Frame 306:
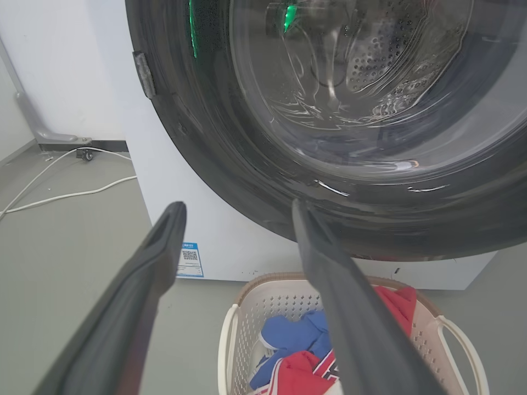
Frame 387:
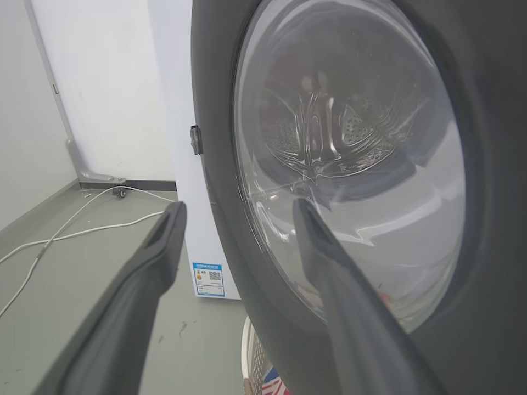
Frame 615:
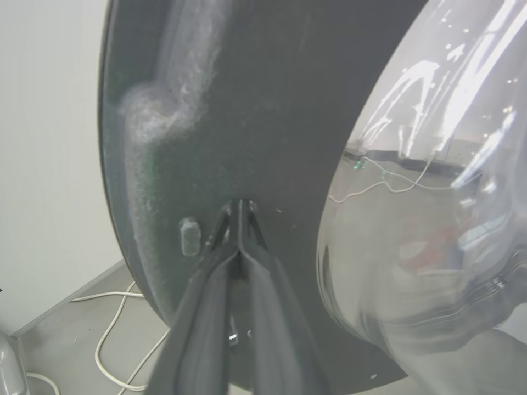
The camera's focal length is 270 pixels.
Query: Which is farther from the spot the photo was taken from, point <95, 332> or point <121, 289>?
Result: Point <121, 289> sits farther back.
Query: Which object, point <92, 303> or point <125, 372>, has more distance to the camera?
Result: Point <92, 303> is deeper.
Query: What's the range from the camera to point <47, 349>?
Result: Approximately 26.3 inches.
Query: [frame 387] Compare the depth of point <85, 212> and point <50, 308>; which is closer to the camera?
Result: Going with point <50, 308>.
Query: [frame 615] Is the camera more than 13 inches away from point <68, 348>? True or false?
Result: true
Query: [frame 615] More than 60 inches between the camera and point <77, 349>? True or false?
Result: false
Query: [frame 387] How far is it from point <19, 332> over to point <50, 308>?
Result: Looks like 3.2 inches.
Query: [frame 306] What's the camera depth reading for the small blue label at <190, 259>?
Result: 20.5 inches, roughly.
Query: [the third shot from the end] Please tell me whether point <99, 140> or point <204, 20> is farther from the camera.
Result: Point <99, 140> is further away.
